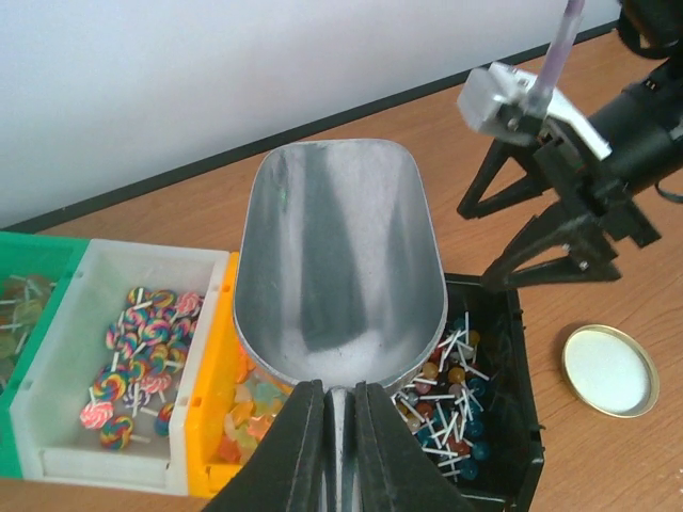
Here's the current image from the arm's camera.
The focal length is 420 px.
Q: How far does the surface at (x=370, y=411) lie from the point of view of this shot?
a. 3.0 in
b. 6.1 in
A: a
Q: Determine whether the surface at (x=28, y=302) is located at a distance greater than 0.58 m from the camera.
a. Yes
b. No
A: b
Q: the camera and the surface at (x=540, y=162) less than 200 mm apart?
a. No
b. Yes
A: a
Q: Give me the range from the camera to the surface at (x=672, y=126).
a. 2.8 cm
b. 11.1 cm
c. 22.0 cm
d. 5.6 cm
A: c
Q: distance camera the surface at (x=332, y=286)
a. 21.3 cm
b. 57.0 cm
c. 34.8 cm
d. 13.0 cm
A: d
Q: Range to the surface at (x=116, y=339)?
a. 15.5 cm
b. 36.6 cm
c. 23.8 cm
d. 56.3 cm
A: b
